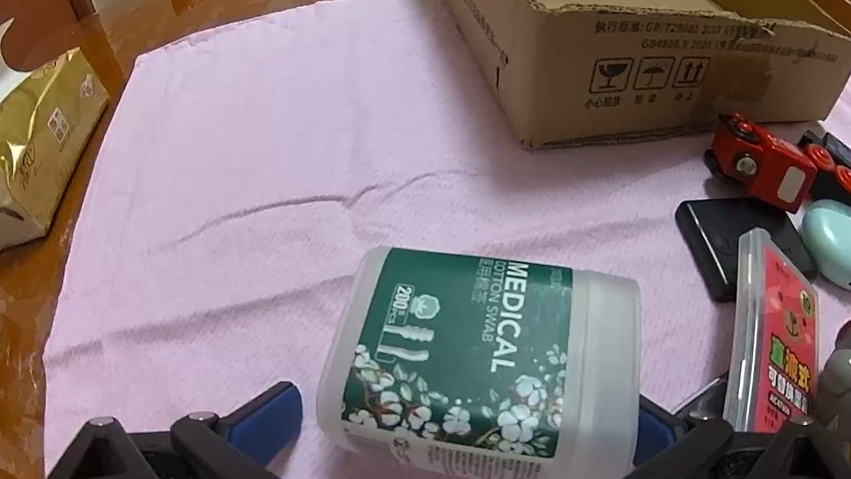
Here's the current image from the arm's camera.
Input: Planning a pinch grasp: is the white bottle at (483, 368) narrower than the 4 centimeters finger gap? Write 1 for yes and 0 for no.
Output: 0
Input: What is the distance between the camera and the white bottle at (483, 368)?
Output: 11.3 centimeters.
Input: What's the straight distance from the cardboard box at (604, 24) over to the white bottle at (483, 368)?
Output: 14.2 centimeters.
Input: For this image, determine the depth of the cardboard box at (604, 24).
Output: 15.8 centimeters.
